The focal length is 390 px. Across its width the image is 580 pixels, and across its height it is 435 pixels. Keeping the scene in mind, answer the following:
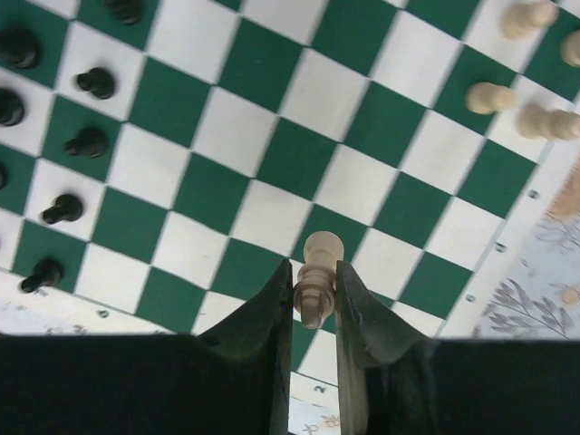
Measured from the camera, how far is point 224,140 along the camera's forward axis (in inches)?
8.51

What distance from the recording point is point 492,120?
0.688 feet

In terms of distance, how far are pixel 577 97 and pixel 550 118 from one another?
3.9cm

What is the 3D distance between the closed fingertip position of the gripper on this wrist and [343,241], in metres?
0.09

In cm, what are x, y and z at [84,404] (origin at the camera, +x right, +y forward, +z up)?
(-1.6, 3.2, -1.5)

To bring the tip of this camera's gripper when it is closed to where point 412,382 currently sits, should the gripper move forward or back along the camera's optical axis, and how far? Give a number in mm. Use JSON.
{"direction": "back", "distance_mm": 112}

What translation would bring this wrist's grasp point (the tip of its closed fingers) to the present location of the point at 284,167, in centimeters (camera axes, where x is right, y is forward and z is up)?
(-1.3, 7.1, 4.8)

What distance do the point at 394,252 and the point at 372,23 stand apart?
0.417ft

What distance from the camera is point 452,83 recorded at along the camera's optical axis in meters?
0.20

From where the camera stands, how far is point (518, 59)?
200mm

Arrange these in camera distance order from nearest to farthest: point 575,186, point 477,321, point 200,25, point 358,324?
point 358,324 → point 200,25 → point 575,186 → point 477,321

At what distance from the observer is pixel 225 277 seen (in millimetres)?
239

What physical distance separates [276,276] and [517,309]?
0.657 ft

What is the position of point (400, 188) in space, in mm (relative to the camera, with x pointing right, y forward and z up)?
(63, 222, 17)

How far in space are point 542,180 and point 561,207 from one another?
0.077 ft

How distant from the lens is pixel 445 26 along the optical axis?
0.647 ft

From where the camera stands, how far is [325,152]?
0.711ft

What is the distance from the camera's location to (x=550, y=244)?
0.23 metres

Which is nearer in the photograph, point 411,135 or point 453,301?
point 411,135

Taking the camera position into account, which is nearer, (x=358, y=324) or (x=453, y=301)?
(x=358, y=324)

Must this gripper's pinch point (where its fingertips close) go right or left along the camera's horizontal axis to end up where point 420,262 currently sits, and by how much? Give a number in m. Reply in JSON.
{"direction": "right", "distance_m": 0.070}

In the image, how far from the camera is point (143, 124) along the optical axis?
8.46 inches

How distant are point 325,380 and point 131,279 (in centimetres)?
14.0

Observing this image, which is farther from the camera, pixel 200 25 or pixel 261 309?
pixel 200 25

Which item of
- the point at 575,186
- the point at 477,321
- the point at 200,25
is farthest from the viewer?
the point at 477,321

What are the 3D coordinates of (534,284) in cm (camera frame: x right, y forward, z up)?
(15.7, 23.9, -4.3)

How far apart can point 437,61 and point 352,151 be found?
0.07m
